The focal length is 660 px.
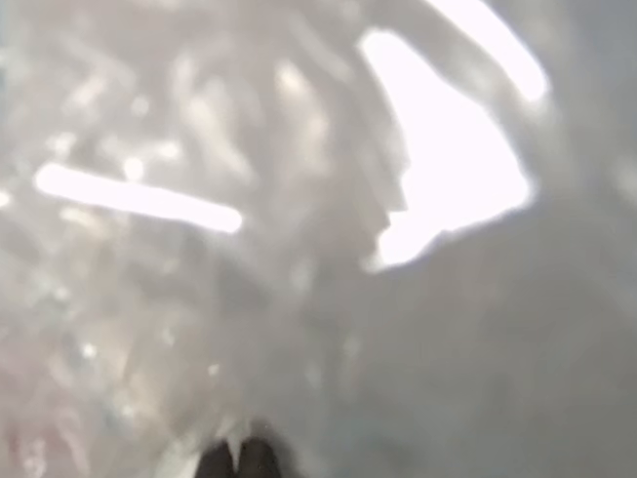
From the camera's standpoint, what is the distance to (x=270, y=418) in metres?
0.102

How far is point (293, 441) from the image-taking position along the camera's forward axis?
104 millimetres

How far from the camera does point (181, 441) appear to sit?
10.4cm

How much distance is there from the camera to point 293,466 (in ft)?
0.345
